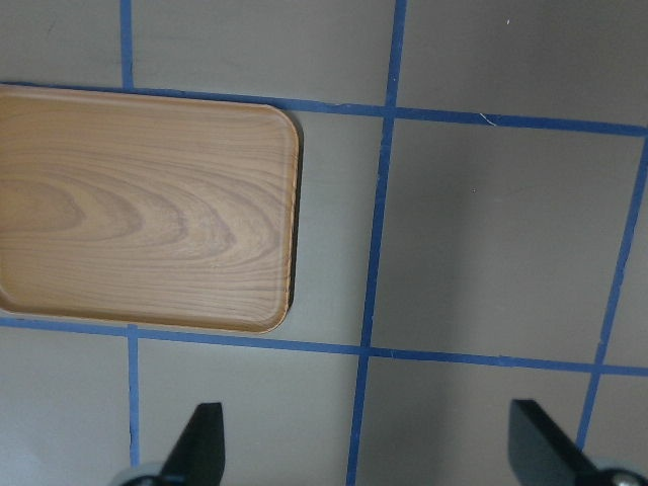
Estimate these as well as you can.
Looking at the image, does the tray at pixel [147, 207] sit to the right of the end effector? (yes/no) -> No.
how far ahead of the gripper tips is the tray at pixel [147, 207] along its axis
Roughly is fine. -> Around 0.31 meters forward.
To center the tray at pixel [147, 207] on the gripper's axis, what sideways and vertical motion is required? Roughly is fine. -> Go 0.19 meters left and 0.06 meters up.
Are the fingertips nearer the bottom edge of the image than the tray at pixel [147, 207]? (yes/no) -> Yes.
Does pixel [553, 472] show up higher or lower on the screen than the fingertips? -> Pixel [553, 472] is lower in the 2D image.
